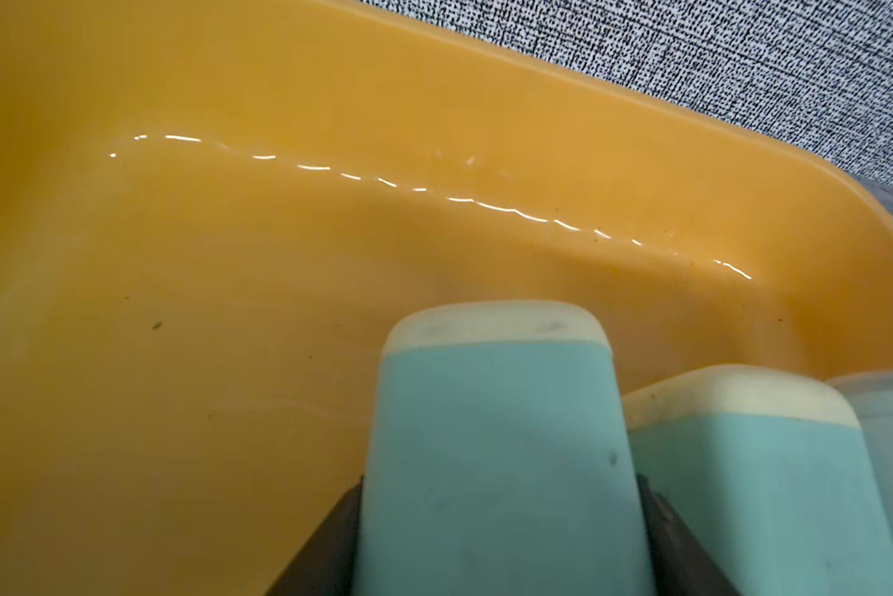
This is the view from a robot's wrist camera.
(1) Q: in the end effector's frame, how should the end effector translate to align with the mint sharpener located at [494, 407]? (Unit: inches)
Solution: 0.0 inches left; 1.2 inches up
